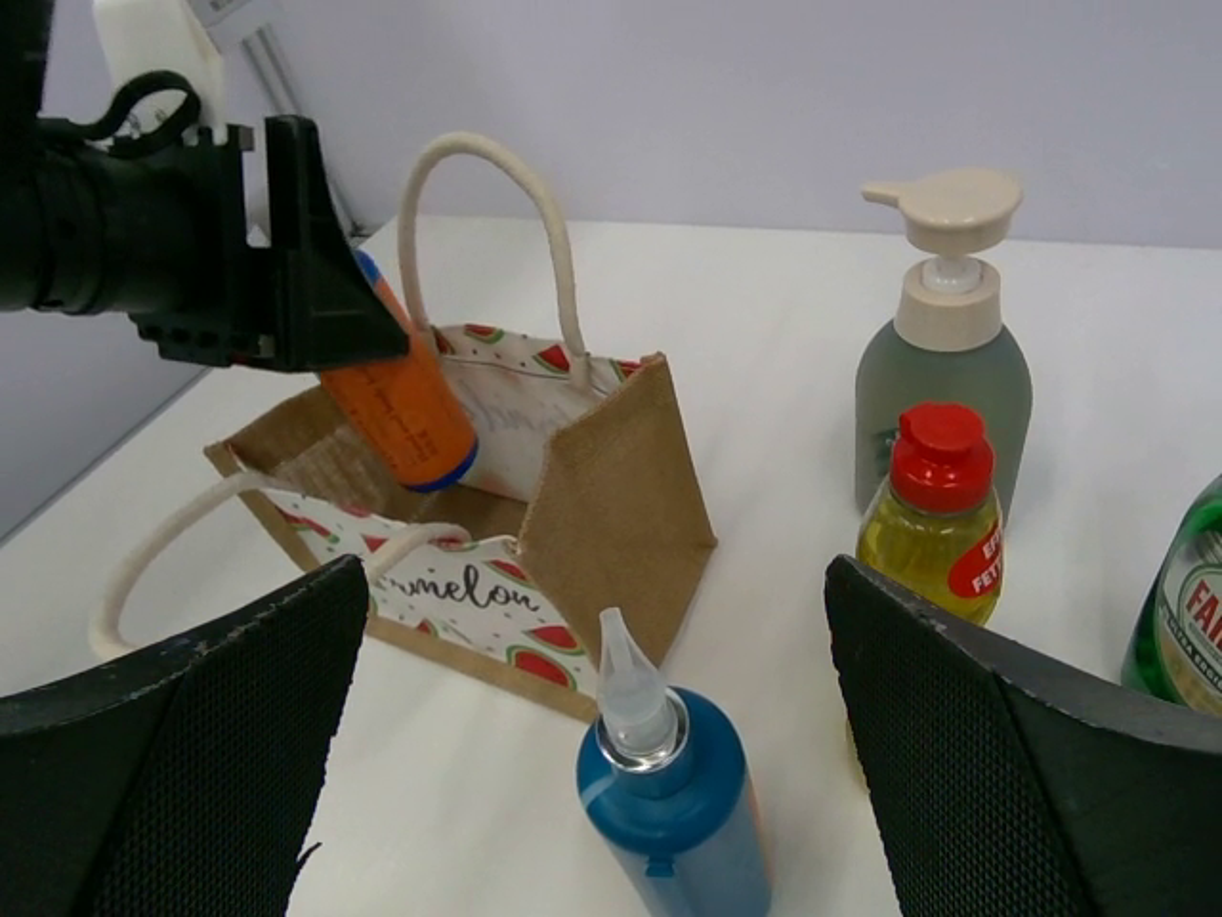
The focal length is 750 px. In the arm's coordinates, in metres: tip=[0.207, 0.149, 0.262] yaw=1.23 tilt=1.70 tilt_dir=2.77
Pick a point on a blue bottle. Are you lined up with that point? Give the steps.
Blue bottle: pixel (663, 782)
Going straight down, the gripper lands at: (675, 797)
Error right in the image ≈ -0.002 m
Error up in the image ≈ 0.003 m
Image right, in the arm's axes = (cos(yaw), sin(yaw)) = (cos(1.23), sin(1.23)) = (0.334, 0.942)
Image up, in the arm's axes = (-sin(yaw), cos(yaw)) = (-0.942, 0.334)
Move = error right × image right + error up × image up = -0.002 × (0.334, 0.942) + 0.003 × (-0.942, 0.334) = (-0.003, -0.001) m
New position = tip + move = (0.207, 0.149) + (-0.003, -0.001) = (0.204, 0.148) m
Distance to move = √((-0.003)² + (-0.001)²) = 0.003 m
Lined up (within 0.02 m)? 0.003 < 0.02, so yes
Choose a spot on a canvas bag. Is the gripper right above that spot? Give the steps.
Canvas bag: pixel (579, 505)
Going straight down, the gripper lands at: (675, 797)
Error right in the image ≈ -0.037 m
Error up in the image ≈ 0.143 m
Image right, in the arm's axes = (cos(yaw), sin(yaw)) = (cos(1.23), sin(1.23)) = (0.334, 0.942)
Image up, in the arm's axes = (-sin(yaw), cos(yaw)) = (-0.942, 0.334)
Move = error right × image right + error up × image up = -0.037 × (0.334, 0.942) + 0.143 × (-0.942, 0.334) = (-0.147, 0.013) m
New position = tip + move = (0.207, 0.149) + (-0.147, 0.013) = (0.060, 0.162) m
Distance to move = √((-0.147)² + 0.013²) = 0.148 m
Lined up (within 0.02 m)? 0.148 ≥ 0.02, so no
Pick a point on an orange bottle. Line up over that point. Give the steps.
Orange bottle: pixel (401, 402)
Going straight down, the gripper lands at: (675, 797)
Error right in the image ≈ -0.128 m
Error up in the image ≈ 0.215 m
Image right, in the arm's axes = (cos(yaw), sin(yaw)) = (cos(1.23), sin(1.23)) = (0.334, 0.942)
Image up, in the arm's axes = (-sin(yaw), cos(yaw)) = (-0.942, 0.334)
Move = error right × image right + error up × image up = -0.128 × (0.334, 0.942) + 0.215 × (-0.942, 0.334) = (-0.245, -0.049) m
New position = tip + move = (0.207, 0.149) + (-0.245, -0.049) = (-0.038, 0.100) m
Distance to move = √((-0.245)² + (-0.049)²) = 0.250 m
Lined up to begin with (within 0.02 m)? 0.250 ≥ 0.02, so no
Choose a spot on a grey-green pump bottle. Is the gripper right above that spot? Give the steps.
Grey-green pump bottle: pixel (948, 348)
Going straight down, the gripper lands at: (675, 797)
Error right in the image ≈ 0.140 m
Error up in the image ≈ 0.190 m
Image right, in the arm's axes = (cos(yaw), sin(yaw)) = (cos(1.23), sin(1.23)) = (0.334, 0.942)
Image up, in the arm's axes = (-sin(yaw), cos(yaw)) = (-0.942, 0.334)
Move = error right × image right + error up × image up = 0.140 × (0.334, 0.942) + 0.190 × (-0.942, 0.334) = (-0.132, 0.195) m
New position = tip + move = (0.207, 0.149) + (-0.132, 0.195) = (0.075, 0.344) m
Distance to move = √((-0.132)² + 0.195²) = 0.235 m
Lined up (within 0.02 m)? 0.235 ≥ 0.02, so no
